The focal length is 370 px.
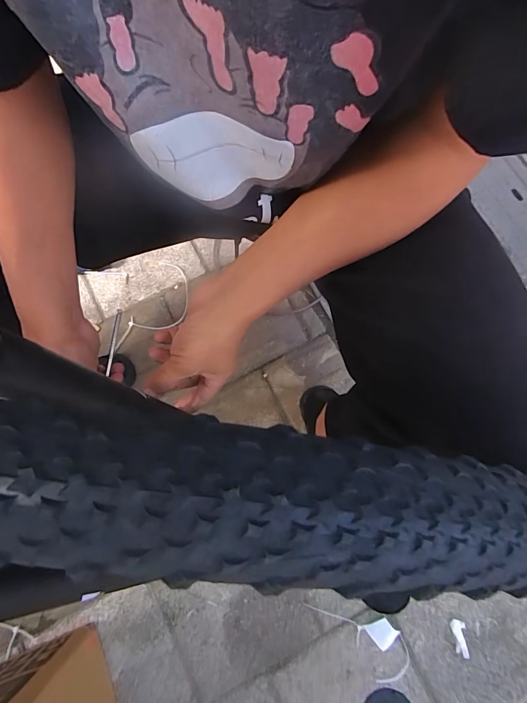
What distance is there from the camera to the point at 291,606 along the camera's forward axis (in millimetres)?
695

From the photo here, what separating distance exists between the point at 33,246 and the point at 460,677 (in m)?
0.94

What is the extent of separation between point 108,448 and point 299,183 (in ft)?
0.90

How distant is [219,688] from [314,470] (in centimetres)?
79.8

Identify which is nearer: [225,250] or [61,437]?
[61,437]

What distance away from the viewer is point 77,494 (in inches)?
4.07

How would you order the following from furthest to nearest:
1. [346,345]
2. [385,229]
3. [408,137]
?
[346,345] → [385,229] → [408,137]

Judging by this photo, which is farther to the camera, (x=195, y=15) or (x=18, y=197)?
(x=18, y=197)

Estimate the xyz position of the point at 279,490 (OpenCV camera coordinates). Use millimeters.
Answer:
(5, 41, 110)

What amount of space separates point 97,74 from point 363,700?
0.94 meters

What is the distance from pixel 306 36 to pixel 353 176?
126 millimetres

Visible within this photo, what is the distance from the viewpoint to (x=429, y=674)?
66.2 cm

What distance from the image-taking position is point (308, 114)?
233 millimetres

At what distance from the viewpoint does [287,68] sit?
202mm

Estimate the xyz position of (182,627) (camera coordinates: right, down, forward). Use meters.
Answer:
(-0.151, 0.511, 0.688)

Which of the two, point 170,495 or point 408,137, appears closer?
point 170,495

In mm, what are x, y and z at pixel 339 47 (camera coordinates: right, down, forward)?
(39, -155, 190)

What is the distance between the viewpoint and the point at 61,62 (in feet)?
0.74

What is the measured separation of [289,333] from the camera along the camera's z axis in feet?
2.73

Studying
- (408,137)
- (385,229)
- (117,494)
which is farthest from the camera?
(385,229)

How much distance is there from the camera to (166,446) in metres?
0.11

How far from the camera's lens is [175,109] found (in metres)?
0.27

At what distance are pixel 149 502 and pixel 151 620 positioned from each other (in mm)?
766
